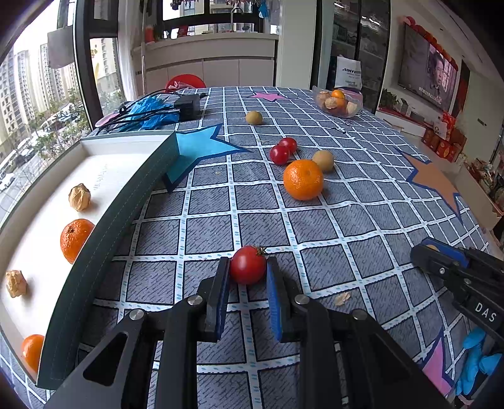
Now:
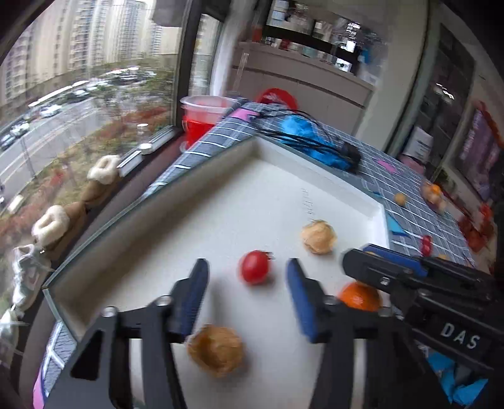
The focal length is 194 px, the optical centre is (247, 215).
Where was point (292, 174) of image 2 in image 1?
[107, 154]
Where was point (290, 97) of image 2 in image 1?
[194, 77]
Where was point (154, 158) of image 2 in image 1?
hidden
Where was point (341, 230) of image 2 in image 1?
[121, 181]
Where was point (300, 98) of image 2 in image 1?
[208, 74]
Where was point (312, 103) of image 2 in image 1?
[221, 75]
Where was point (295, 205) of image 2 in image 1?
[91, 180]
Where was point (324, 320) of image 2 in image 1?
on the gripper
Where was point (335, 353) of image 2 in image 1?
on the gripper
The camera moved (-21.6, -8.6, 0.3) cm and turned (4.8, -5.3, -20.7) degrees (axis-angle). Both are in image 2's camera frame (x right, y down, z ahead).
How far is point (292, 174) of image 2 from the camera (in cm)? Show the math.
Match in image 1: (107, 154)
Lens distortion: too large to triangulate
Depth by eye ≈ 26.0 cm
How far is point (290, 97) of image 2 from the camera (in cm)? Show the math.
Match in image 1: (194, 77)
Lens distortion: too large to triangulate
Depth by eye ≈ 112.6 cm
